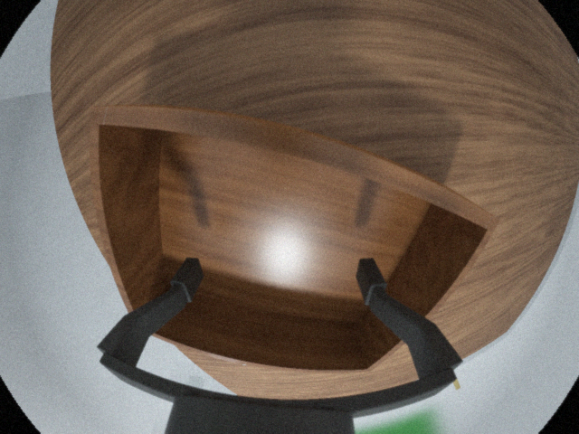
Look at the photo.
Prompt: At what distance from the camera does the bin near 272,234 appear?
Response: 135 mm

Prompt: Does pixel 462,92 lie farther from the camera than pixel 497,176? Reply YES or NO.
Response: NO

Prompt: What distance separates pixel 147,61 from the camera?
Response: 84 mm

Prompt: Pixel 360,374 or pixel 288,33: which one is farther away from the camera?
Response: Pixel 360,374

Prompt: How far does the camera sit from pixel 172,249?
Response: 143 mm

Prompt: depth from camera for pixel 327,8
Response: 73 mm

